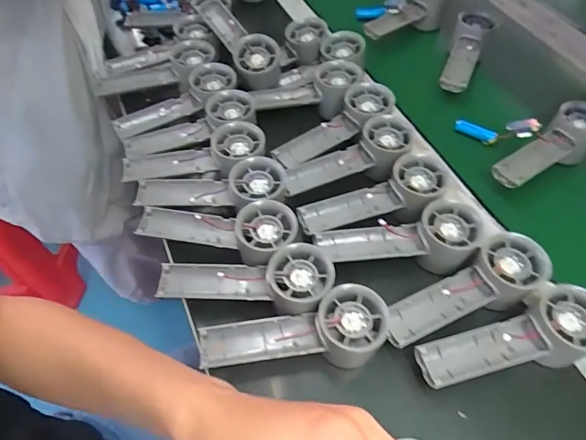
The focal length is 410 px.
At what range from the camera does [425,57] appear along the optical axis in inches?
27.53

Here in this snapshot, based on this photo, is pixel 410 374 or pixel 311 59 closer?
pixel 410 374

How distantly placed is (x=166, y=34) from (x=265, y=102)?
0.21 metres

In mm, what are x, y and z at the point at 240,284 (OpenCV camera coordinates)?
(-49, 60, 380)

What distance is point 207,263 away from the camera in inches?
15.28

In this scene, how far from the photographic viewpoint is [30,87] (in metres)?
0.48

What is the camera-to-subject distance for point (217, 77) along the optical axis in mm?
504

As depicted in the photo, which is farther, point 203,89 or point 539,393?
point 203,89

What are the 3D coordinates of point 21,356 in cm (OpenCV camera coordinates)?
(-19.4, 9.7, 28.8)

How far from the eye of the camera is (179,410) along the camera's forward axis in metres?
0.22

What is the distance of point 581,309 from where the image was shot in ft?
1.17

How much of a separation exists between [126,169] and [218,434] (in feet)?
1.10

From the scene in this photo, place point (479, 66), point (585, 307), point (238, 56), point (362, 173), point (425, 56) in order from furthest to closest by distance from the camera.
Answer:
point (425, 56), point (479, 66), point (238, 56), point (362, 173), point (585, 307)

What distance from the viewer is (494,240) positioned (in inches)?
15.18

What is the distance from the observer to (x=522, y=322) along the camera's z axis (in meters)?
0.36

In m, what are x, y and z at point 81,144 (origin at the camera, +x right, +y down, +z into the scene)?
(-0.284, -0.101, 0.543)

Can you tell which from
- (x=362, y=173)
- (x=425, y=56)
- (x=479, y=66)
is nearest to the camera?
(x=362, y=173)

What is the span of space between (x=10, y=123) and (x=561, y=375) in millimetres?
668

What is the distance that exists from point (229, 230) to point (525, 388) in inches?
11.95

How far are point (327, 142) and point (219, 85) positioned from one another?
0.15m

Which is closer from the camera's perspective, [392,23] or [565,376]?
[565,376]

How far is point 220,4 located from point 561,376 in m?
0.56

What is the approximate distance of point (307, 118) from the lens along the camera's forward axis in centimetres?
49.6
